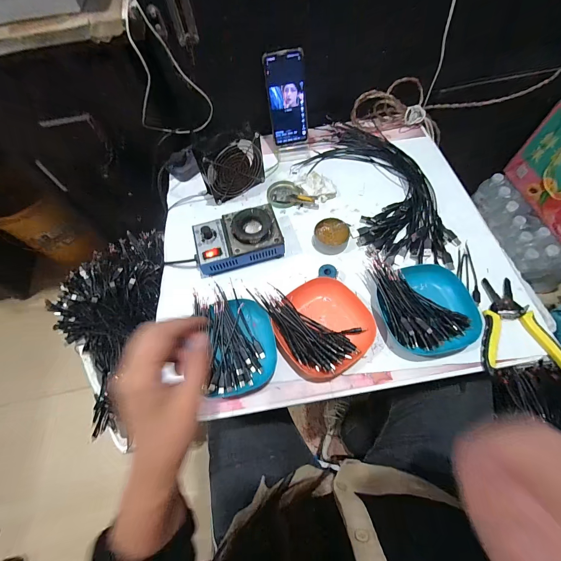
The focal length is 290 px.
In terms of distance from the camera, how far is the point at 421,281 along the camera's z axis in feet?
1.575

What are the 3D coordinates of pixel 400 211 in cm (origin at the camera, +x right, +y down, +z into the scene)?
(22.8, -13.2, 55.1)

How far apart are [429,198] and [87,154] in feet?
2.385

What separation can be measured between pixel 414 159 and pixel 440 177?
70mm

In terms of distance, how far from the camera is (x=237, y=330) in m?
0.453

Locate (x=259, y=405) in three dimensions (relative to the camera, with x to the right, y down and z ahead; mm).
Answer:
(-30, 183, 424)

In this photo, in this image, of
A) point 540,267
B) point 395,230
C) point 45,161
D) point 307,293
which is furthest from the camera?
point 540,267

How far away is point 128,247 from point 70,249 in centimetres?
48.4

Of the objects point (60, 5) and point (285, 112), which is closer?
point (60, 5)

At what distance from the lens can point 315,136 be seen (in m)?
0.666

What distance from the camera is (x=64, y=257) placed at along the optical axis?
111.4cm

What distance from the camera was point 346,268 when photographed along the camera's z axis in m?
0.515

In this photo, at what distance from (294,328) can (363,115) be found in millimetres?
541

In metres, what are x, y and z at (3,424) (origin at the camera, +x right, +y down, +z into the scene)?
(-0.931, 0.485, 0.972)

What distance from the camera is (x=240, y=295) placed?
0.501 metres

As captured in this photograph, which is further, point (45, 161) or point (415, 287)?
point (45, 161)

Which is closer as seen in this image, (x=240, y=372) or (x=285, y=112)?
(x=240, y=372)

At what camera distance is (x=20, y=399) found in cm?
101.4

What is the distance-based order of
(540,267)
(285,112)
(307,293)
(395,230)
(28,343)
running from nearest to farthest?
(307,293)
(395,230)
(285,112)
(540,267)
(28,343)

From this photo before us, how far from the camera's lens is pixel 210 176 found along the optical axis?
1.795 ft

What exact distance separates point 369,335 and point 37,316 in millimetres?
1255

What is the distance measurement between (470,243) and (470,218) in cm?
5.1

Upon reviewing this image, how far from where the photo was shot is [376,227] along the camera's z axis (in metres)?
0.534
